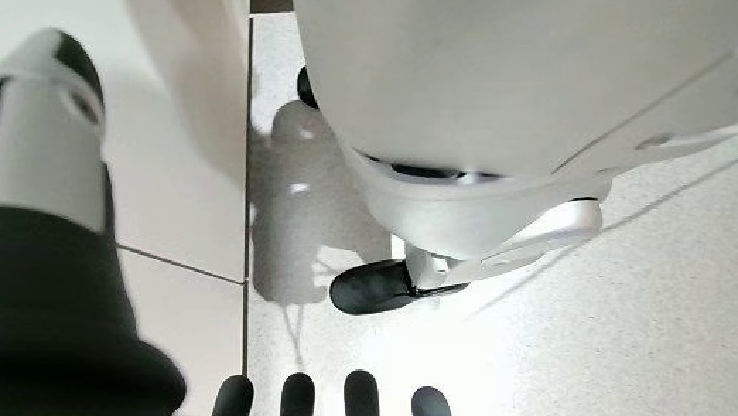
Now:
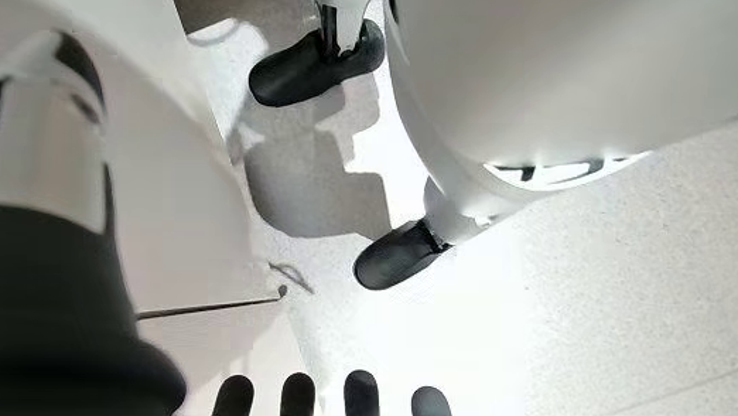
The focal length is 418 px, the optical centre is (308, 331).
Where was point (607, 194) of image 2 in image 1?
[602, 302]
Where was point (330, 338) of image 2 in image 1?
[282, 342]
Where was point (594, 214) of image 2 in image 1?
[582, 316]
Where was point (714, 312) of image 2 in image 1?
out of view
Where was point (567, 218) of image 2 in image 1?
[554, 311]
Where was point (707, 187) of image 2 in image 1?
[706, 331]
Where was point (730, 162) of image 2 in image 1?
out of view
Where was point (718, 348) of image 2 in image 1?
out of view
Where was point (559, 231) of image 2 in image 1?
[541, 320]
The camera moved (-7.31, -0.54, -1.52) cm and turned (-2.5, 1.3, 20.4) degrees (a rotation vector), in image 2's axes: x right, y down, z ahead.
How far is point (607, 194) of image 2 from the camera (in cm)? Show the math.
In image 1: (602, 302)
Lens distortion: small
Without the rotation = (602, 302) rotated by (2.5, -1.3, -20.4) degrees = (559, 186)
Shift in x = 559 − 607 = -48 px
Pixels from centre = 559 − 308 = 251 px
Depth = (focal length × move right − pixels from centre × move ahead) ÷ shift = (418 × (-7.31) − 251 × (-1.52)) ÷ (-48) = (-3055.58 − (-381.52)) ÷ (-48) = -2674.06 ÷ (-48) = 55.7 cm
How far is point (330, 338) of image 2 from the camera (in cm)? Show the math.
In image 1: (282, 342)
Lens distortion: small
Without the rotation = (282, 342) rotated by (2.5, -1.3, -20.4) degrees = (275, 334)
Shift in x = 275 − 330 = -55 px
Pixels from centre = 275 − 308 = -33 px
Depth = (focal length × move right − pixels from centre × move ahead) ÷ shift = (418 × (-7.31) − (-33) × (-1.52)) ÷ (-55) = (-3055.58 − 50.16) ÷ (-55) = -3105.74 ÷ (-55) = 56.5 cm
